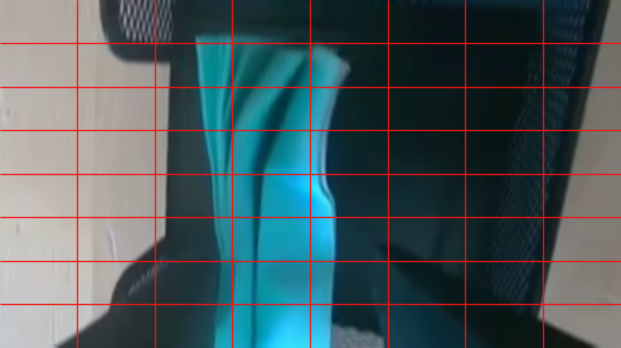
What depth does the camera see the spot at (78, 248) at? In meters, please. 0.188 m.
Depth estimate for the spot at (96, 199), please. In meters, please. 0.182 m.
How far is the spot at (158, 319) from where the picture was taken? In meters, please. 0.072 m.
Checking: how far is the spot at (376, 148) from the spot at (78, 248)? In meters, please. 0.116 m.
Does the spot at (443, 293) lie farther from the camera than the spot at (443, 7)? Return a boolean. False
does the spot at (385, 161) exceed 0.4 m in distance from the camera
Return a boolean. False
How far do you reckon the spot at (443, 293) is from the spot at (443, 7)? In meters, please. 0.085 m.
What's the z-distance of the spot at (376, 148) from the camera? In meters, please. 0.156 m.
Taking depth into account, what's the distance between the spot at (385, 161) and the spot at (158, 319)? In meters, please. 0.098 m.
